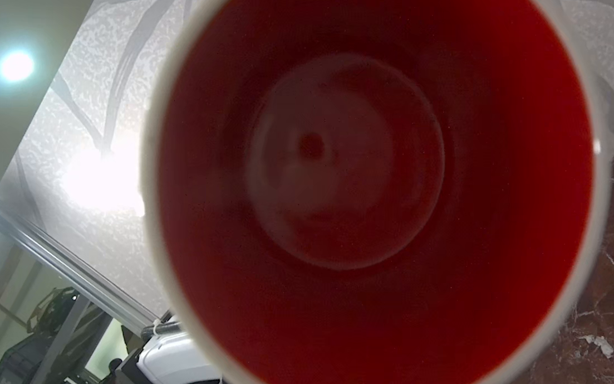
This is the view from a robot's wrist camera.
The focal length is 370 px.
As far as I can tell, the spot at pixel [73, 183] is 835 millimetres from the camera.
Of the spot at pixel [66, 118] and the spot at pixel [32, 380], the camera is closer to the spot at pixel [66, 118].
A straight line from the spot at pixel [66, 118] to the spot at pixel [113, 180] would be 148 millimetres long.
Of the spot at pixel [169, 326] and the spot at pixel [113, 180], the camera is farther from the spot at pixel [113, 180].
The spot at pixel [599, 349] sits 407 millimetres from the camera.
A string stretched from the spot at pixel [29, 364] to the spot at pixel [32, 380] would measure 102 millimetres.
The camera's distance to the spot at pixel [29, 364] comes out to 2394 millimetres.
The distance of the spot at pixel [73, 183] from the spot at pixel [599, 349] is about 934 millimetres.
